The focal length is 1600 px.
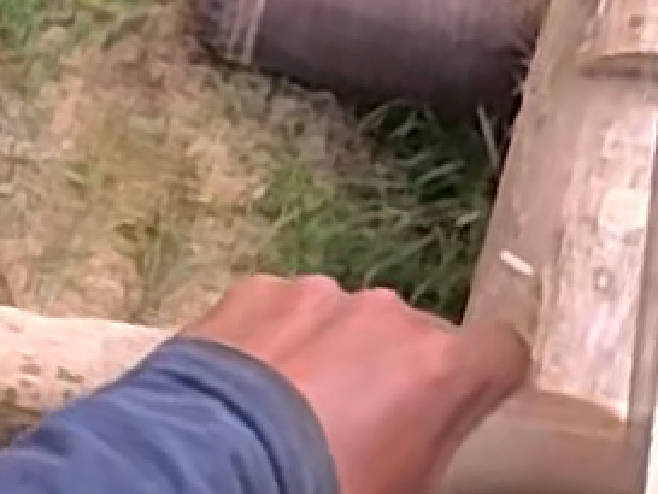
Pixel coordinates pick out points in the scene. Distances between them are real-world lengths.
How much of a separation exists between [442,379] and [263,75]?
1.240 feet

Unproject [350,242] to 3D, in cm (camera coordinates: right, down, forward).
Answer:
(1.0, -0.2, 77.9)

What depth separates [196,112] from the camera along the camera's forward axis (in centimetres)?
82.8

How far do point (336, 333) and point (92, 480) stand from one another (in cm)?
10.3

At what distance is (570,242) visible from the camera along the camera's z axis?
26.09 inches

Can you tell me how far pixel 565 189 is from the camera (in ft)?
2.234

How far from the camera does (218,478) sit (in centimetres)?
42.9

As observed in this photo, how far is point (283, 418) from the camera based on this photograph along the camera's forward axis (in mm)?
452

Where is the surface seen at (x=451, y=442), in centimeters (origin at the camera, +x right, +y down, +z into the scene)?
(3.7, 5.9, 49.0)

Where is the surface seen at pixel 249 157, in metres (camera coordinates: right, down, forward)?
(-0.041, -0.045, 0.810)

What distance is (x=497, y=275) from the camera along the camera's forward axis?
2.215 feet

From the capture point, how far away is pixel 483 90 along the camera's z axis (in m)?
0.793

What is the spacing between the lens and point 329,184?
0.791 meters

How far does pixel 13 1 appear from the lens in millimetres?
864
